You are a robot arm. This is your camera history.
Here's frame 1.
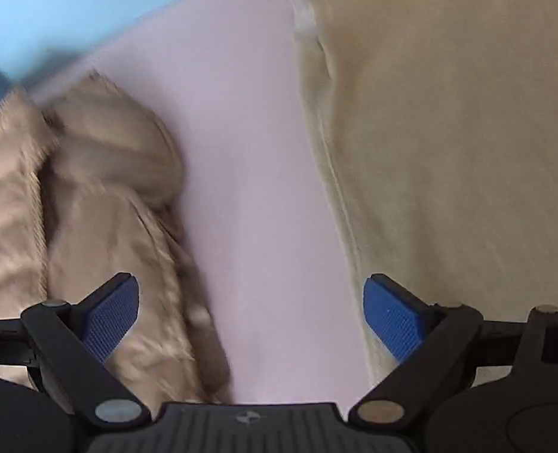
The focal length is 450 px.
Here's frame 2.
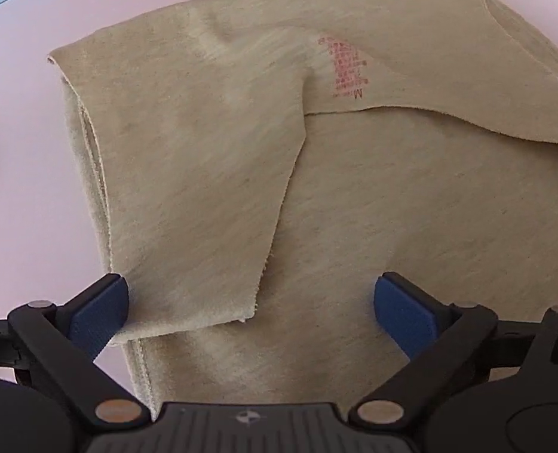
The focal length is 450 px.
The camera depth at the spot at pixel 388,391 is seven centimetres.
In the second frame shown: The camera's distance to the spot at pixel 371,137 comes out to twenty centimetres.
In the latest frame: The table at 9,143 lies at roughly twenty-one centimetres from the camera.
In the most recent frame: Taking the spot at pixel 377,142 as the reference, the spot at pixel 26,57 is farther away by six centimetres.
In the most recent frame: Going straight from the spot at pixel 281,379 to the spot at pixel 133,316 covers five centimetres.
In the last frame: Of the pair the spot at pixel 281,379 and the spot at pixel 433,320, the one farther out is the spot at pixel 281,379.
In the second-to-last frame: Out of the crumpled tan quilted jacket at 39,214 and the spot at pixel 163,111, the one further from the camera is the spot at pixel 163,111.
